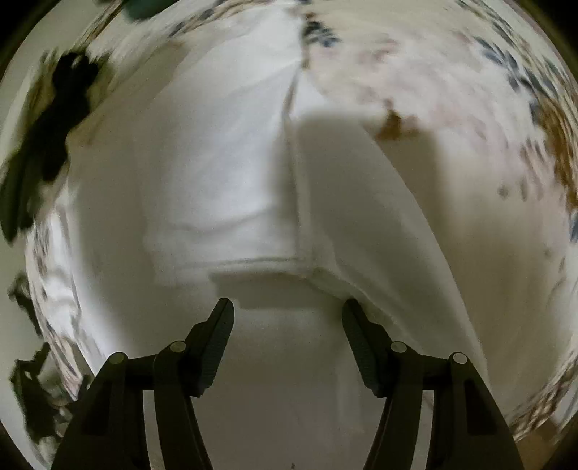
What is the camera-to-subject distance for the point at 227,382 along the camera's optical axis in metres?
0.11

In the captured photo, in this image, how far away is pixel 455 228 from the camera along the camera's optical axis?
7.4 centimetres

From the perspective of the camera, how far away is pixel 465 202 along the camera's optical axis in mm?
71

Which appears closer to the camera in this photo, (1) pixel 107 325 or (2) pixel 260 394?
(2) pixel 260 394

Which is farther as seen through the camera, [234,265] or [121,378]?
[234,265]

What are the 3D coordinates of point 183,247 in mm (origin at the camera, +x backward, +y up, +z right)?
(-105, -1, -52)

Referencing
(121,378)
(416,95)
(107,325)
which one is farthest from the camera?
(107,325)

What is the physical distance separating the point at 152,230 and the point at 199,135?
59 mm

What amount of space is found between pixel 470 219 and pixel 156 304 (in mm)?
169

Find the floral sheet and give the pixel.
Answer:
(452, 90)

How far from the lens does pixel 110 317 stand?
13.1 cm

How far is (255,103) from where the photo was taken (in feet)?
0.30

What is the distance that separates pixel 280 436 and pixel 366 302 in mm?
108

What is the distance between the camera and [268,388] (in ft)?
0.34

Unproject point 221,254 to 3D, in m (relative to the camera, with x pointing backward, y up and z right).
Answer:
(-0.100, -0.005, -0.030)

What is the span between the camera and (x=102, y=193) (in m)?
0.13

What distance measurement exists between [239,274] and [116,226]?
0.10 metres

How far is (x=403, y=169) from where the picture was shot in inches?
3.14
